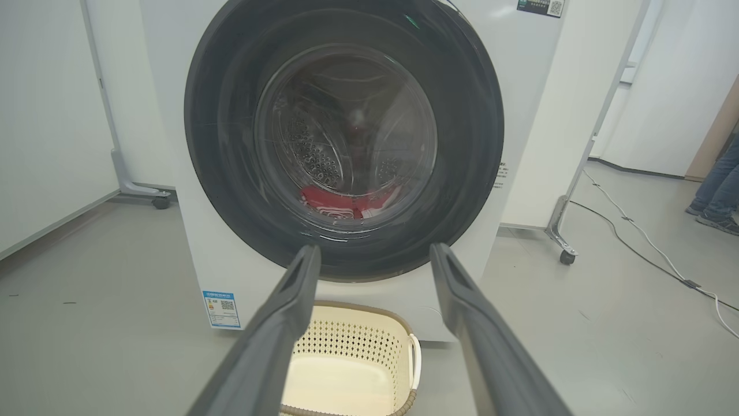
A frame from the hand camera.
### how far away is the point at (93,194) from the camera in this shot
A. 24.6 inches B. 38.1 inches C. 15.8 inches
B. 38.1 inches

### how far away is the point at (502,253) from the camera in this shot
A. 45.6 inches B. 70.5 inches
A. 45.6 inches

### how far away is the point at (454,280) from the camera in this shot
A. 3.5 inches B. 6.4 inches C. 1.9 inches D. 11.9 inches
A. 3.5 inches

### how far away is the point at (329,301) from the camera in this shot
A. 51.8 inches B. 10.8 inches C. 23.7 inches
C. 23.7 inches

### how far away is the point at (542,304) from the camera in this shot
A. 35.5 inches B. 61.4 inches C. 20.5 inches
A. 35.5 inches

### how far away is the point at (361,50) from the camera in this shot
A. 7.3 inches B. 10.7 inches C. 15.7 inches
C. 15.7 inches

